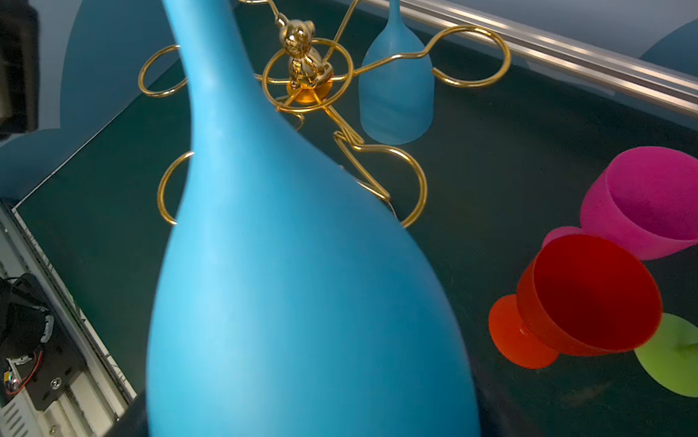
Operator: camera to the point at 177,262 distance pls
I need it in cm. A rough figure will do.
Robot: 6 cm.
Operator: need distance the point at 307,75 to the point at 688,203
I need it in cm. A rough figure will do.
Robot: 35 cm.
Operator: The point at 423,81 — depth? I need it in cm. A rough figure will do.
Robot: 33 cm.
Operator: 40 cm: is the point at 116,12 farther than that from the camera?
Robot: Yes.
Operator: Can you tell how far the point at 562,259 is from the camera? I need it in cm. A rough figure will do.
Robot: 34 cm.
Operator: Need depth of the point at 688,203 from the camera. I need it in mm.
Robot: 340 mm.
